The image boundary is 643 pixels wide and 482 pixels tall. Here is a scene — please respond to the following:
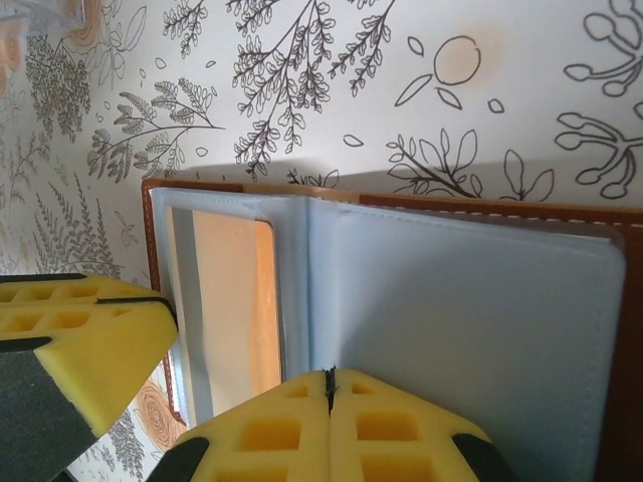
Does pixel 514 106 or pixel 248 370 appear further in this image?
pixel 248 370

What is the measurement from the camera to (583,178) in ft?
0.21

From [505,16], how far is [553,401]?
0.07m

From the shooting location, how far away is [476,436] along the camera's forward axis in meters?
0.06

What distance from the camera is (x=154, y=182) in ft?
0.50

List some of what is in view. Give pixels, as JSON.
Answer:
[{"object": "clear window", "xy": [236, 301]}]

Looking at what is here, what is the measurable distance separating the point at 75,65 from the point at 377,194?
17.2 centimetres

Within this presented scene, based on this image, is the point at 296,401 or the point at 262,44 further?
the point at 262,44

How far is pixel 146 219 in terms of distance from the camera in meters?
0.16

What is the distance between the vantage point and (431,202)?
82mm

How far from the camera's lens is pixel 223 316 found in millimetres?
109

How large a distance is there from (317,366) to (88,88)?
0.17m

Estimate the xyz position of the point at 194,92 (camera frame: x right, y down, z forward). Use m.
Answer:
(-0.042, -0.048, 0.127)

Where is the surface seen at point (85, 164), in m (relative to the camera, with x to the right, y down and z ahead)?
(-0.119, -0.038, 0.193)

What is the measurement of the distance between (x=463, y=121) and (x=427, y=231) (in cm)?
2.3

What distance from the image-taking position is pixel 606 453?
6.1 centimetres

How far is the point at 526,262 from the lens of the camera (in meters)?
0.06

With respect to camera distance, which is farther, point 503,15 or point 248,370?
point 248,370
